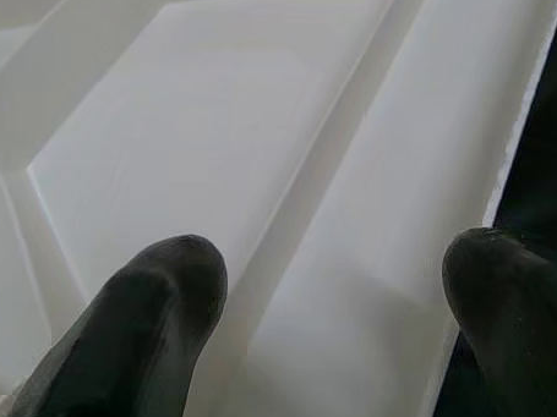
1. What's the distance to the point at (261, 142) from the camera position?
It's about 16.0 cm away.
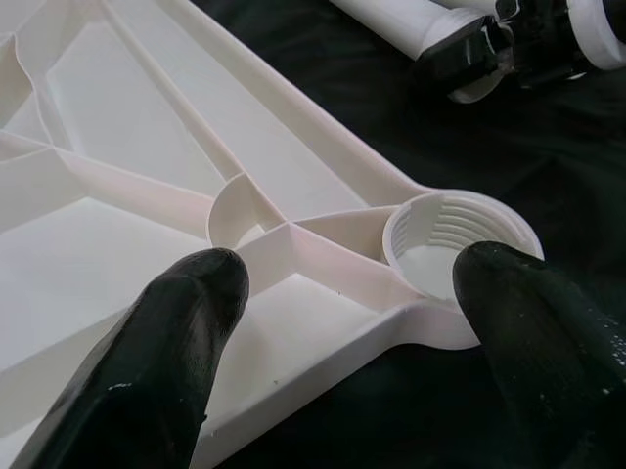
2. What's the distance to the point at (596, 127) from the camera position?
It's about 19.8 cm away.
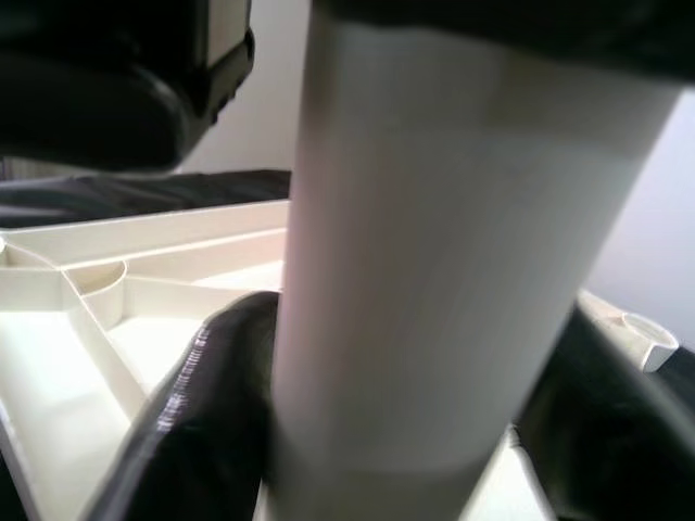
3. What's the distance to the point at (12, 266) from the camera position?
It's about 24.0 cm away.
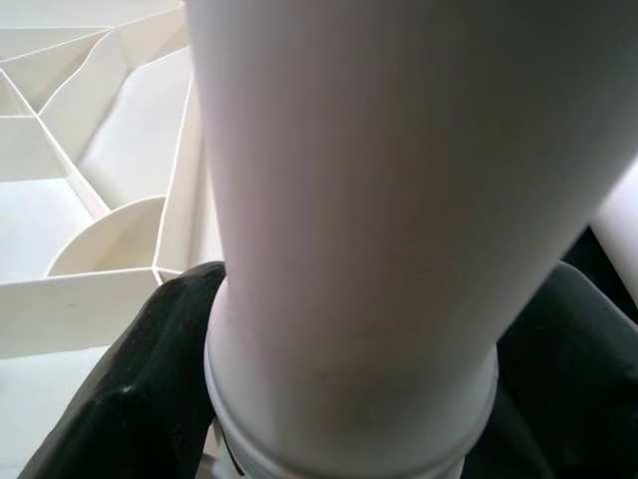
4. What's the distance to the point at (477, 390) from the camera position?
It's about 6.2 cm away.
